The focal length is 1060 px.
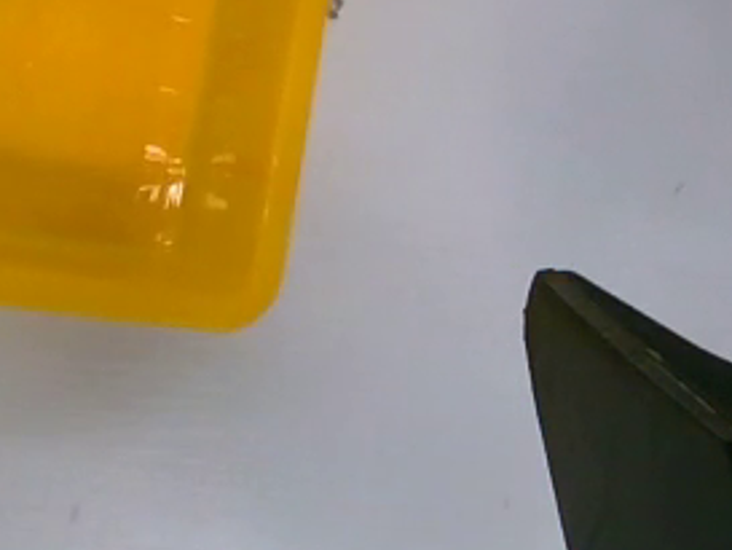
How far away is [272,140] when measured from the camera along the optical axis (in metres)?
0.32

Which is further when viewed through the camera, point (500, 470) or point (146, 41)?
point (500, 470)

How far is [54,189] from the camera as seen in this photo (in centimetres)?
34.3

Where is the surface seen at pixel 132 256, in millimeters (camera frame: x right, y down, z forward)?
(-79, -7, 351)

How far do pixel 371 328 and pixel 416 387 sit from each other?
1.31 inches

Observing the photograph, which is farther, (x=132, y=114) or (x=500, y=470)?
(x=500, y=470)

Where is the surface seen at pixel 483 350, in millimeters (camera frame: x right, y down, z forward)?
(47, 30, 445)

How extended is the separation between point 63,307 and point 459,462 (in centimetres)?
20.8

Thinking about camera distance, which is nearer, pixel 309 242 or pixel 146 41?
pixel 146 41

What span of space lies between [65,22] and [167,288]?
0.327ft

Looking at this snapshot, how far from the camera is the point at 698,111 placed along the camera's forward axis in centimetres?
49.1

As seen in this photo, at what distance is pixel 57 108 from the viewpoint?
0.34m

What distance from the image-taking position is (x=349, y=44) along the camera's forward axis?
395mm

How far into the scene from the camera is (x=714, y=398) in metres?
0.10

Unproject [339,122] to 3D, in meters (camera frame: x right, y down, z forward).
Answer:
(-0.011, -0.058, 0.397)

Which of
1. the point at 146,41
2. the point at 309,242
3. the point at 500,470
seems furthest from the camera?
the point at 500,470

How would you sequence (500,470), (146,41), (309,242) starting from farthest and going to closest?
1. (500,470)
2. (309,242)
3. (146,41)

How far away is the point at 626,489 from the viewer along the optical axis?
11.1cm

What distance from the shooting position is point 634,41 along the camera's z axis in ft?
1.53

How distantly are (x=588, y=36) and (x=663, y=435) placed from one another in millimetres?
379

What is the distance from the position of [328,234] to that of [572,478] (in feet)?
0.91

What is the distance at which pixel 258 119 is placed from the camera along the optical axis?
0.33m

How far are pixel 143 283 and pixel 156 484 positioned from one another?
0.326 feet
